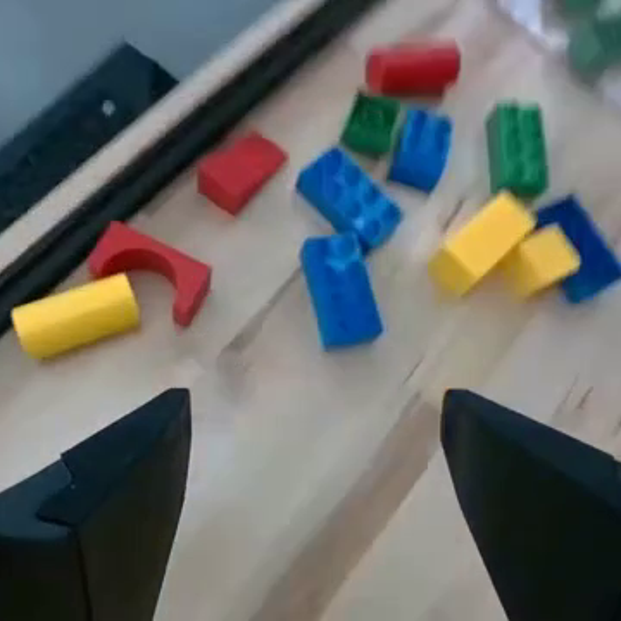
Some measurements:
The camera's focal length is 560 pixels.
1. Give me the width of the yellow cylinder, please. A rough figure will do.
Approx. 3 centimetres
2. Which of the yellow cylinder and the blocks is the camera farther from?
The blocks
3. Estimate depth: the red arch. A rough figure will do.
Approx. 32 centimetres
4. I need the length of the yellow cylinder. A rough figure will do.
Approx. 6 centimetres
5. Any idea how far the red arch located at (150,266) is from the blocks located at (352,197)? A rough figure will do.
Approx. 13 centimetres
